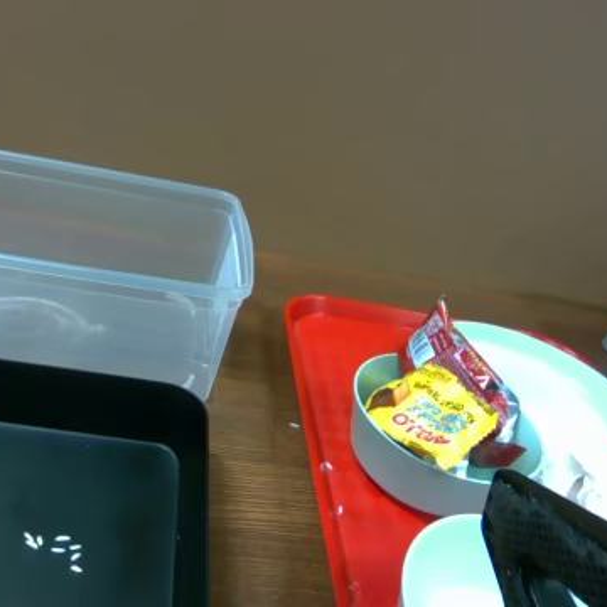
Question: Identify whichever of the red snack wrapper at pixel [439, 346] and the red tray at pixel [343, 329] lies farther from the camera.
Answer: The red tray

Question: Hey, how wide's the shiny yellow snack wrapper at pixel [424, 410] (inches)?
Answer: 2.4 inches

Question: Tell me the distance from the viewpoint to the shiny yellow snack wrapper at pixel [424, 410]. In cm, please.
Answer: 32.8 centimeters

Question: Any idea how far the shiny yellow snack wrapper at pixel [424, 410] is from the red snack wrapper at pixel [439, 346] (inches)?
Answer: 2.3 inches

